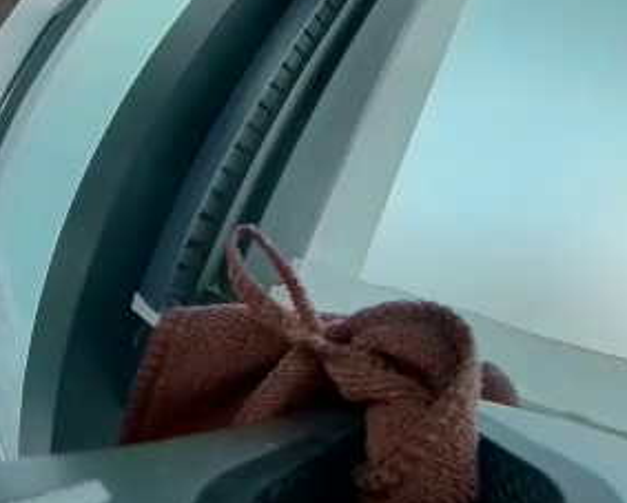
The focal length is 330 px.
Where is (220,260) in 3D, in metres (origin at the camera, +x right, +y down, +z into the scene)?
(-0.055, 0.005, 0.205)

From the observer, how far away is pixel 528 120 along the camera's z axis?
0.181 m

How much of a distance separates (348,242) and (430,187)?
0.223 ft

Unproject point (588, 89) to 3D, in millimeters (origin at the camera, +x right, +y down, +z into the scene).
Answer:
(178, -112, 160)

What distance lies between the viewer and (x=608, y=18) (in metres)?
0.158

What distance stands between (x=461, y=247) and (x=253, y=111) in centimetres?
14.8

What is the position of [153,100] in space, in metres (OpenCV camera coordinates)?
(-0.102, -0.090, 0.199)

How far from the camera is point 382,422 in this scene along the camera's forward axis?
7.9 cm

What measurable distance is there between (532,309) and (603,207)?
7.6cm

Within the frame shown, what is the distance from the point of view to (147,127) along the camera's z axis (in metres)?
0.192

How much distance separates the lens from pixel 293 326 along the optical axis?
101 millimetres

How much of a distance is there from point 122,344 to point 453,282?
0.207 m

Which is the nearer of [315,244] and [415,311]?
[415,311]

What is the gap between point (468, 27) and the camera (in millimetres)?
224

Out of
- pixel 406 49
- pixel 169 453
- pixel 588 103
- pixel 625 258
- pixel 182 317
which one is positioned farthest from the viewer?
pixel 406 49

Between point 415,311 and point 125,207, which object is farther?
point 125,207

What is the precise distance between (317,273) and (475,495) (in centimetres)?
18.2

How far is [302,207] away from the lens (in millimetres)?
234

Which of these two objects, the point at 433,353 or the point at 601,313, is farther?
the point at 601,313

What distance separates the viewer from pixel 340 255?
9.22 inches

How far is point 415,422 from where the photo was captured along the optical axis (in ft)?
0.241

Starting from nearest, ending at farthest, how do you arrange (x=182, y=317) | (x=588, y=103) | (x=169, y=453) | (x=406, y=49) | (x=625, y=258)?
(x=169, y=453), (x=182, y=317), (x=625, y=258), (x=588, y=103), (x=406, y=49)

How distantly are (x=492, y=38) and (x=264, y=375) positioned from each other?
27.7 centimetres
